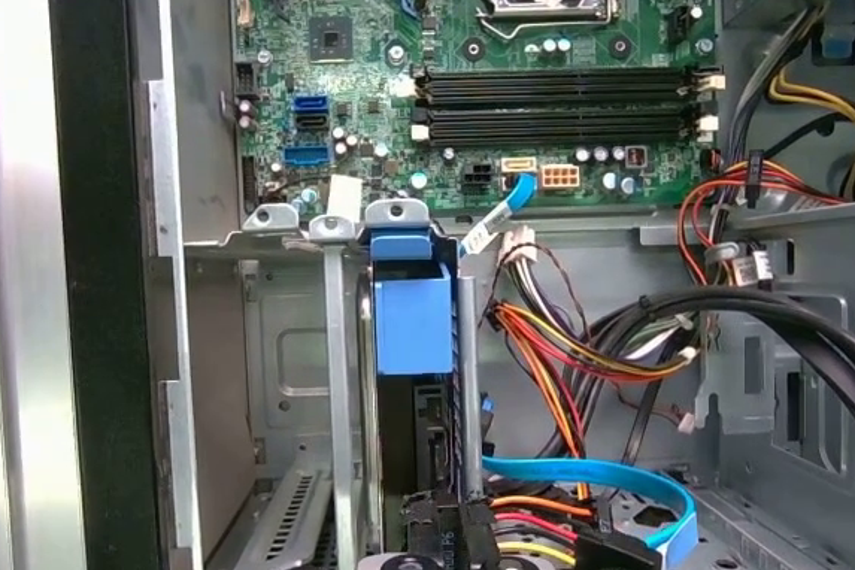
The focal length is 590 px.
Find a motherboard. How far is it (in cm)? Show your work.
Location: (428, 67)
Endpoints: (236, 75), (718, 75)
Apparent span = 718 − 236 = 482 px
True span ≈ 24.0 cm
Distance from the camera = focal length × true span / apparent span = 590 × 24.0 / 482 = 29.4 cm
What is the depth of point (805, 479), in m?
0.253
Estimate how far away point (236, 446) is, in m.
0.281
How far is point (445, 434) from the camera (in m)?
0.173
